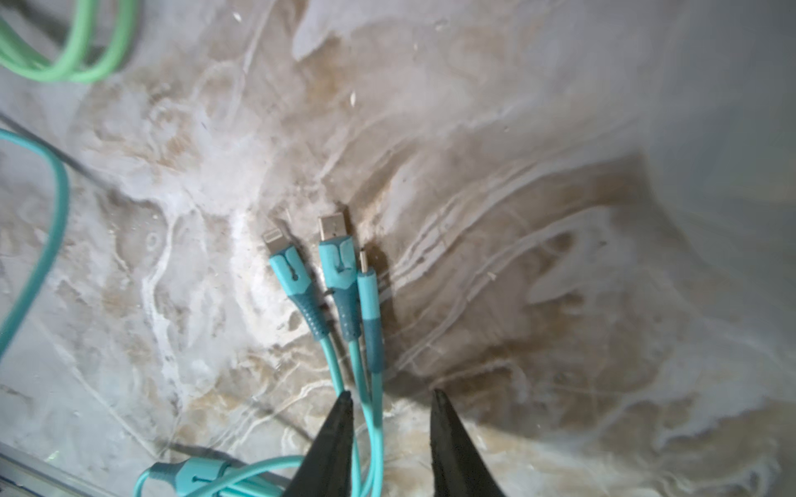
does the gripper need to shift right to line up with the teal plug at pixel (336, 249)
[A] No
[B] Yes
A
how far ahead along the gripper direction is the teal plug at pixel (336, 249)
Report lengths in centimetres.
1.3 cm
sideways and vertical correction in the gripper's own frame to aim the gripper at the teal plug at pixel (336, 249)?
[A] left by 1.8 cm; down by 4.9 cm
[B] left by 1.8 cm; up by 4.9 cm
B
